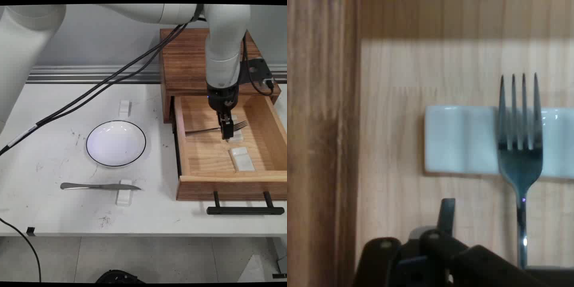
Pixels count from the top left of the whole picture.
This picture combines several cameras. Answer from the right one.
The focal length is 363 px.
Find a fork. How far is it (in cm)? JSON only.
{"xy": [520, 150], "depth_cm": 22.8}
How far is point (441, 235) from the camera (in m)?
0.128
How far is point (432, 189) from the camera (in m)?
0.255
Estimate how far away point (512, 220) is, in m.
0.249
